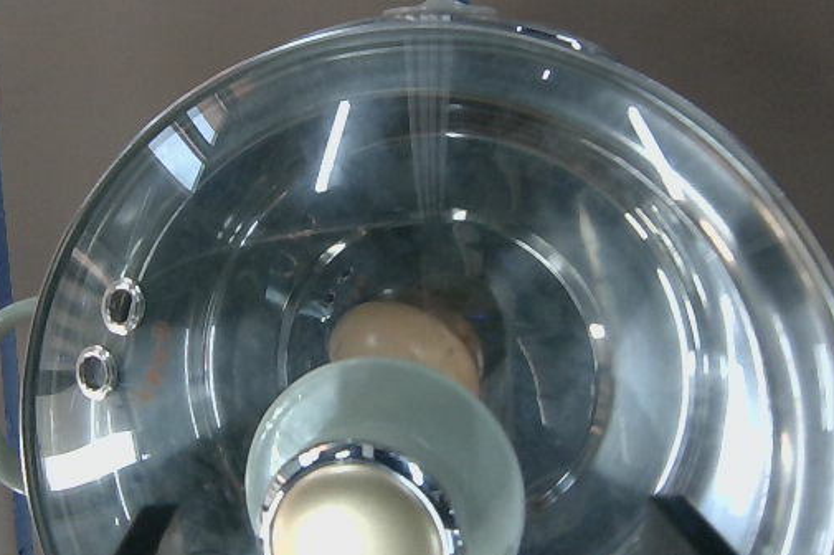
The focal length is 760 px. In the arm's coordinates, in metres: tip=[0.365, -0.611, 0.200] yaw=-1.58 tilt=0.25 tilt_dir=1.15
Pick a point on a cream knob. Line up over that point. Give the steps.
Cream knob: at (357, 549)
Going straight down, the gripper lands at: (408, 518)
Gap right in the image ≈ -0.009 m
Gap up in the image ≈ -0.004 m
Image right, in the arm's axes = (cos(yaw), sin(yaw)) = (cos(-1.58), sin(-1.58)) = (-0.009, -1.000)
Image up, in the arm's axes = (-sin(yaw), cos(yaw)) = (1.000, -0.009)
Move = gap right × image right + gap up × image up = -0.009 × (-0.009, -1.000) + (-0.004) × (1.000, -0.009) = (-0.004, 0.009) m
Target = tip + move = (0.365, -0.611) + (-0.004, 0.009) = (0.361, -0.602) m
Length of the move = √((-0.004)² + 0.009²) = 0.010 m
Lined up before the move (within 0.02 m)? 0.010 < 0.02, so yes
